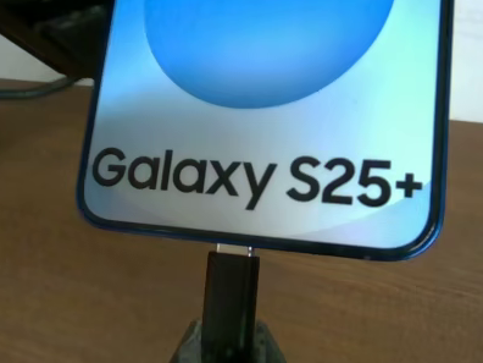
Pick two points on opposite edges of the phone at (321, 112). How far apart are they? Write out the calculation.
Real size: about 7.8 cm
Edges: (91, 102), (446, 118)
Size in pixels = sqrt((446 - 91)^2 + (118 - 102)^2) = 355 px
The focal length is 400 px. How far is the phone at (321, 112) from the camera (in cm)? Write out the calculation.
Distance from the camera = focal length * real size / size in pixels = 400 * 7.8 / 355 = 8.8 cm
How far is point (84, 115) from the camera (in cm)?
61.2
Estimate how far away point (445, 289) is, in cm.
33.7
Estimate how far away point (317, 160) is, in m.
0.079
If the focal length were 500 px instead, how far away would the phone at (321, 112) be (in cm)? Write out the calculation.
Distance from the camera = focal length * real size / size in pixels = 500 * 7.8 / 355 = 11.0 cm
